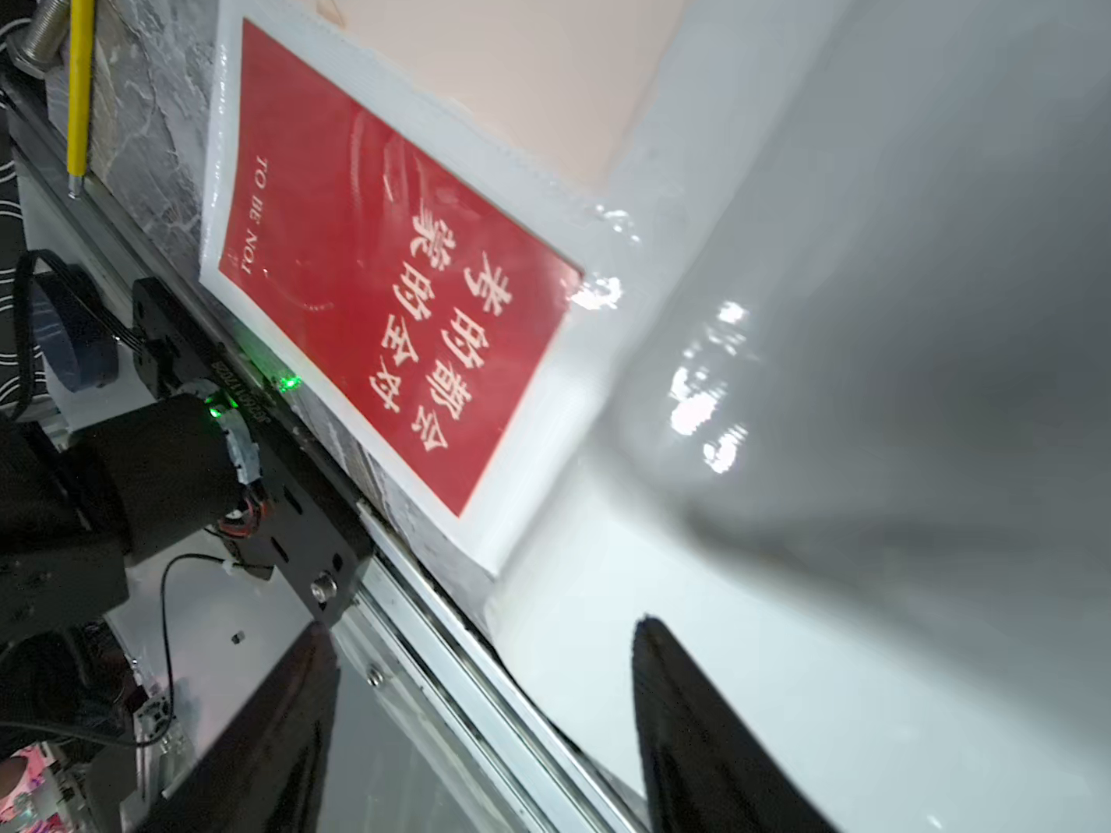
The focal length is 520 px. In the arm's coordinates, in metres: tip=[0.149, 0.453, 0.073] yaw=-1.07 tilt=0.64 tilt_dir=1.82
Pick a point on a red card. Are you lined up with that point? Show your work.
Red card: at (418, 295)
Where the gripper would land if lowered straight down: (596, 527)
Gap right in the image: about -0.064 m
Gap up in the image: about 0.045 m
Image right, in the arm's axes = (cos(yaw), sin(yaw)) = (cos(-1.07), sin(-1.07)) = (0.480, -0.877)
Image up, in the arm's axes = (-sin(yaw), cos(yaw)) = (0.877, 0.480)
Move = gap right * image right + gap up * image up = -0.064 * (0.480, -0.877) + 0.045 * (0.877, 0.480) = (0.009, 0.078) m
Target = tip + move = (0.149, 0.453) + (0.009, 0.078) = (0.158, 0.531) m
Length of the move = sqrt(0.009^2 + 0.078^2) = 0.079 m
Lined up (within 0.02 m)? 0.079 >= 0.02, so no
